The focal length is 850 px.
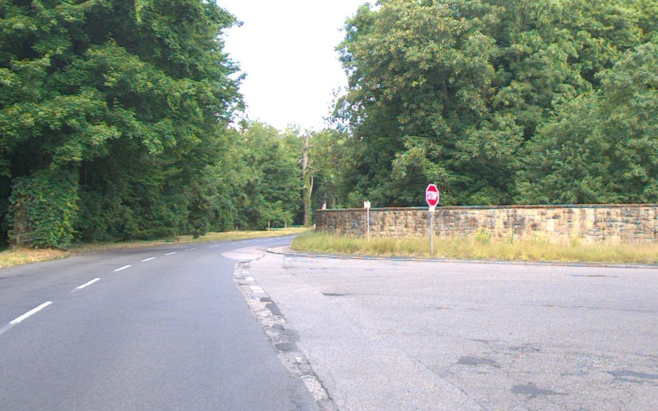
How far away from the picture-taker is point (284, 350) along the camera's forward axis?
962cm

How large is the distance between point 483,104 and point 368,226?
26.1m

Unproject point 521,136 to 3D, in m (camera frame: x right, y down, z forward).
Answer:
(12.76, -4.36, 55.86)

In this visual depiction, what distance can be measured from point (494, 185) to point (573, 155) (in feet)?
35.7

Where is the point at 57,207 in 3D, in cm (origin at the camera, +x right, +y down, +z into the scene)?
(-1048, 7, 3369)

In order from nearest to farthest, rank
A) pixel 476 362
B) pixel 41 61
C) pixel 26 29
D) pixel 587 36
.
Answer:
pixel 476 362
pixel 26 29
pixel 41 61
pixel 587 36

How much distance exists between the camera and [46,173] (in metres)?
33.7

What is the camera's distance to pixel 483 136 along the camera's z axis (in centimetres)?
5578

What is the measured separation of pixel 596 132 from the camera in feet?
161

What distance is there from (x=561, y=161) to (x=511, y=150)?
639cm

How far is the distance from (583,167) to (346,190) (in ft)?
81.1

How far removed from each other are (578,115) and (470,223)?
13.0 meters

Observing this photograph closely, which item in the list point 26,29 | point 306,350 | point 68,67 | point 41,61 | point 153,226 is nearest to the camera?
point 306,350

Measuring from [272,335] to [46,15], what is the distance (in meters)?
24.7

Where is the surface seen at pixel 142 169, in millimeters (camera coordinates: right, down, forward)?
(-10265, -1859, 47772)

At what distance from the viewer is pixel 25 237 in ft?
111

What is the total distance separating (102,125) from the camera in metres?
36.3

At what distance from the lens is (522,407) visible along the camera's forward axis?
6.96 m

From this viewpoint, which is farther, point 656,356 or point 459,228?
point 459,228

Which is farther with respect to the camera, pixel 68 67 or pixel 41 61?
pixel 68 67

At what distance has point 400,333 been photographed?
11171 mm

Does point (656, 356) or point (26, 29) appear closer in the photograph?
point (656, 356)

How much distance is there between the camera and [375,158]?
205 ft
